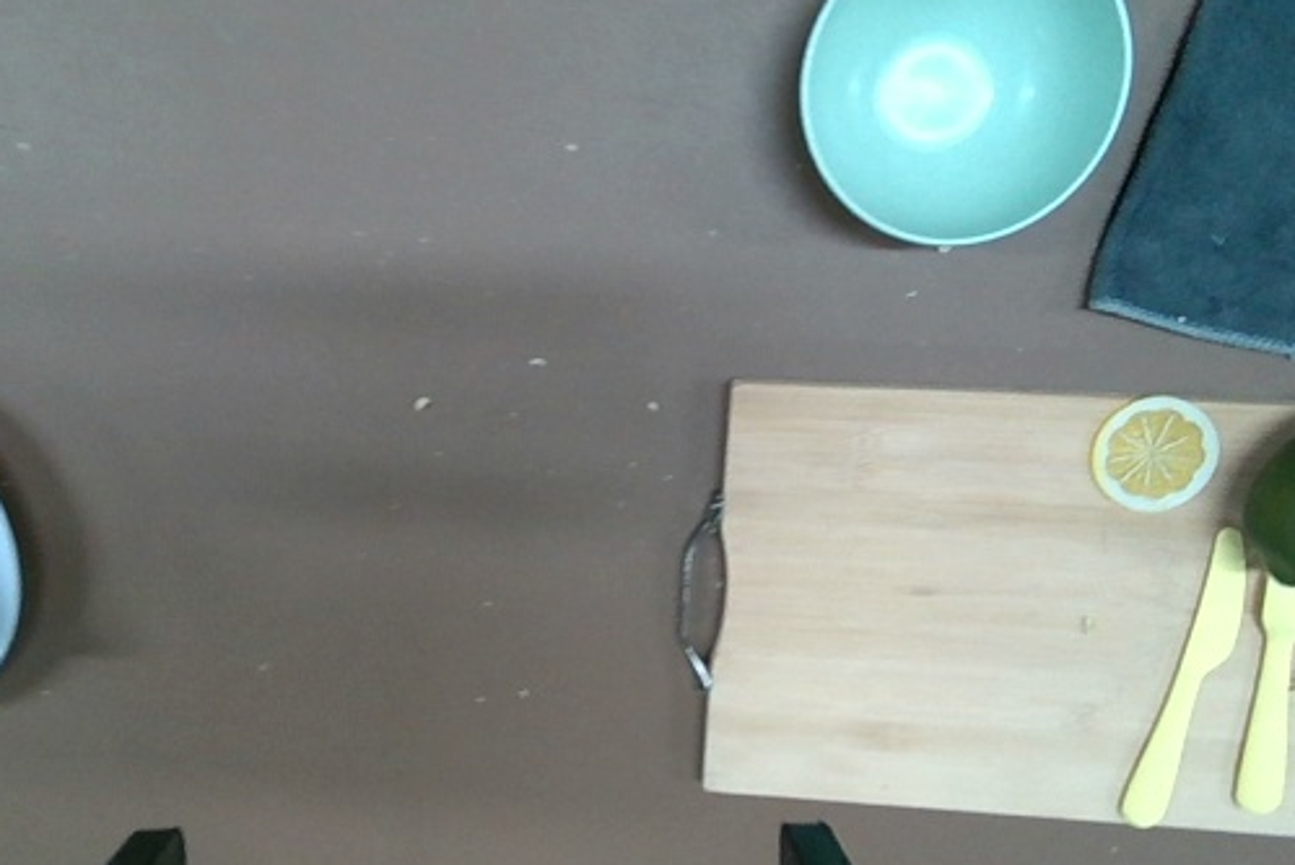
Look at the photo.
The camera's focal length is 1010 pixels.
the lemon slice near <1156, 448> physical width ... 6.0 centimeters
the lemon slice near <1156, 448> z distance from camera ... 48.9 centimeters
